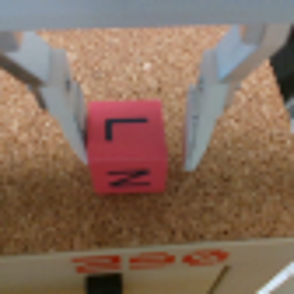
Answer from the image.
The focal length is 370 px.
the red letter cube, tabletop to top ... 2.4 cm
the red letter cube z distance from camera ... 17.6 cm
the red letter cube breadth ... 3.7 cm
